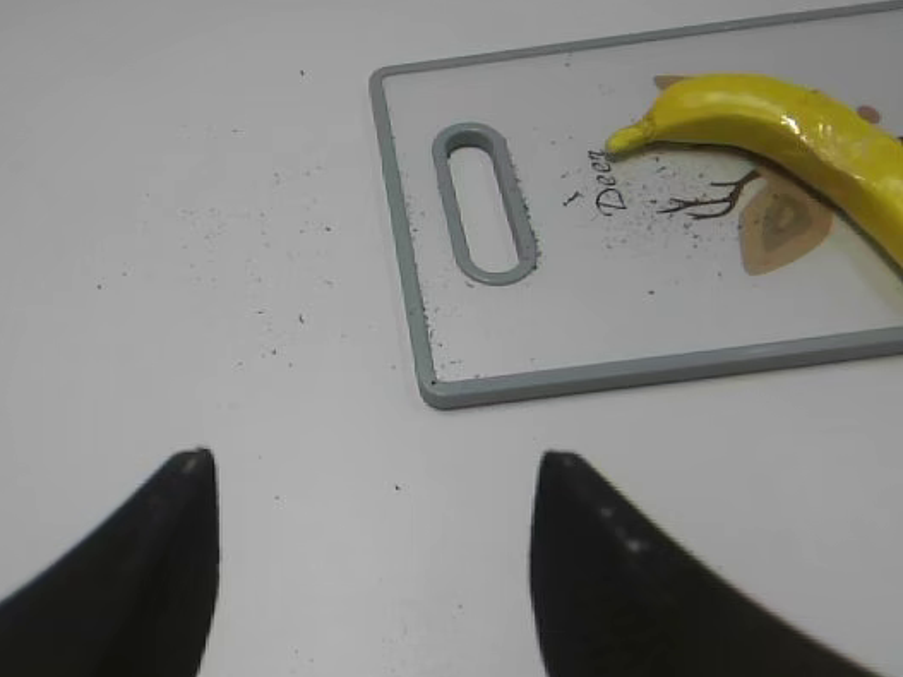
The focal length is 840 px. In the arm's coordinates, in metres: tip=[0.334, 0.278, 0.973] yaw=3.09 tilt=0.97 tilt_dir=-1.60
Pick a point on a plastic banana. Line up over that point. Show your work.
Plastic banana: pixel (790, 124)
Going straight down, the gripper lands: below the picture
Offset right in the picture ≈ 0.198 m
Offset up in the picture ≈ 0.261 m
Picture right, in the arm's axes = (cos(yaw), sin(yaw)) = (cos(3.09), sin(3.09)) = (-0.999, 0.052)
Picture up, in the arm's axes = (-sin(yaw), cos(yaw)) = (-0.052, -0.999)
Move = offset right × picture right + offset up × picture up = 0.198 × (-0.999, 0.052) + 0.261 × (-0.052, -0.999) = (-0.211, -0.250) m
Target = tip + move = (0.334, 0.278) + (-0.211, -0.250) = (0.123, 0.028) m
Distance to move = √((-0.211)² + (-0.250)²) = 0.327 m
Lined up before moving (within 0.02 m)? 0.327 ≥ 0.02, so no
